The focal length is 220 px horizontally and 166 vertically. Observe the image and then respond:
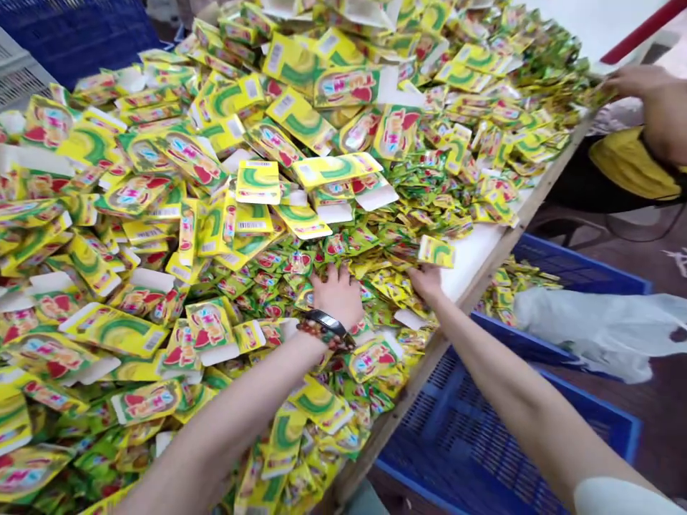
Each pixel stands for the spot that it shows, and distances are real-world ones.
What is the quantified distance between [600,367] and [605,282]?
53.7 cm

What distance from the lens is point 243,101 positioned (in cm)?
30.4

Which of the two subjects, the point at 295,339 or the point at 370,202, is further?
the point at 370,202

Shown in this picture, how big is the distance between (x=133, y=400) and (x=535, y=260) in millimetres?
1478

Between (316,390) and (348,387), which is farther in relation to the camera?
(348,387)

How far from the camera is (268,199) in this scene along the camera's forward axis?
26.7 cm

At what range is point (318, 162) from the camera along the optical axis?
0.309 m

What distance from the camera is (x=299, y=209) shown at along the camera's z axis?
323 mm

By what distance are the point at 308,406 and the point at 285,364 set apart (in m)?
0.183

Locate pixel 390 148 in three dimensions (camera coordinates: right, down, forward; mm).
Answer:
(66, -221, 362)

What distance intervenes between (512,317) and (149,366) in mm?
1067

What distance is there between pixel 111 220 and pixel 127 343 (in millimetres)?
229

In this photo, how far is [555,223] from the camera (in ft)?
5.740

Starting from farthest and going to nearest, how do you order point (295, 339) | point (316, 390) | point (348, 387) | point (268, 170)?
point (348, 387) → point (316, 390) → point (268, 170) → point (295, 339)

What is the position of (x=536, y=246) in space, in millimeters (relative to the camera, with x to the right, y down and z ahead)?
(813, -66, 1153)

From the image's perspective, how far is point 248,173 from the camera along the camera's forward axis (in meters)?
0.289

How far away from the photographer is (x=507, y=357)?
327 millimetres

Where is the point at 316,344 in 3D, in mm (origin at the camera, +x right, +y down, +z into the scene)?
(-37, 140, 272)

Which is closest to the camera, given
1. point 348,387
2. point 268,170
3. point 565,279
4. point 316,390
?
point 268,170

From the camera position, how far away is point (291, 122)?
0.332 m

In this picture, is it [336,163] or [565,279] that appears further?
[565,279]

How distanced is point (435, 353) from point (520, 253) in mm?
1012

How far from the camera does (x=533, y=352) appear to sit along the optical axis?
2.992ft
